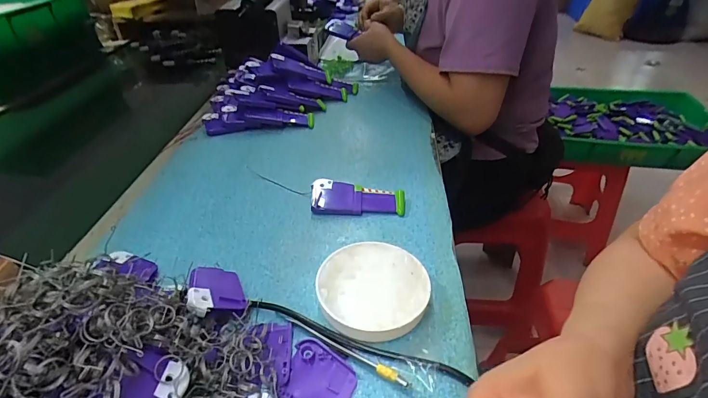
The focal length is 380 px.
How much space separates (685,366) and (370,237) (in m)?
0.296

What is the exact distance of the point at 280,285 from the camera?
1.314 ft

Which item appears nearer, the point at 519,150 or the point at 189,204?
the point at 189,204

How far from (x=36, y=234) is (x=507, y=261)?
154.5 centimetres

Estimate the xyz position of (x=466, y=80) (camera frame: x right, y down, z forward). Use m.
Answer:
(0.176, -0.186, 0.600)

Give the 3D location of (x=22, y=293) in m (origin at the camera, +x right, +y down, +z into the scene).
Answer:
(-0.214, 0.061, 0.247)

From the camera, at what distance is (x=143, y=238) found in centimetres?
45.8

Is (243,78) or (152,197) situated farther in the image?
(243,78)

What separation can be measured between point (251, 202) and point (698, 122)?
4.448 feet

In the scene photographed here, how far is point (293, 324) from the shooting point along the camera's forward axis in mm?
359

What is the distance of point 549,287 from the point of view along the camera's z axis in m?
0.780

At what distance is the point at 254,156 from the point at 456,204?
0.432m

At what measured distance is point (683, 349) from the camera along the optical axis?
223 millimetres

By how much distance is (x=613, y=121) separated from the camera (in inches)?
45.40

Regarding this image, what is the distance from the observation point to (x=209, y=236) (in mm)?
459

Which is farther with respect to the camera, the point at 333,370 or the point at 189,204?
the point at 189,204

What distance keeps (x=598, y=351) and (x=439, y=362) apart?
0.136 m

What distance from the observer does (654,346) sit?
24.2cm

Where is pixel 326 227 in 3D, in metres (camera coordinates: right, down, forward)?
(-0.034, 0.035, 0.467)

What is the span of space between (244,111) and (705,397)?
0.632 m

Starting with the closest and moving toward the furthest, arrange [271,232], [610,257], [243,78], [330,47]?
[610,257]
[271,232]
[243,78]
[330,47]

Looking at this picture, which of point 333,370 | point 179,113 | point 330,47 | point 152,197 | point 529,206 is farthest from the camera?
point 179,113

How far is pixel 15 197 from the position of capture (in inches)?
44.87
